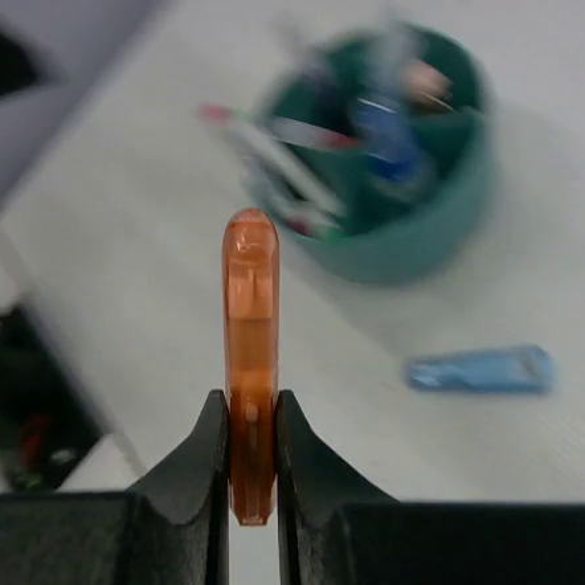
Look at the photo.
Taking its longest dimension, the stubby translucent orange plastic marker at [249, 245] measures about 7.0 cm.
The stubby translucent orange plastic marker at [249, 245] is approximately 1.1 cm in width.
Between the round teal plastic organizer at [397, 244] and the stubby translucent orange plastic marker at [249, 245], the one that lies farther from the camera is the round teal plastic organizer.
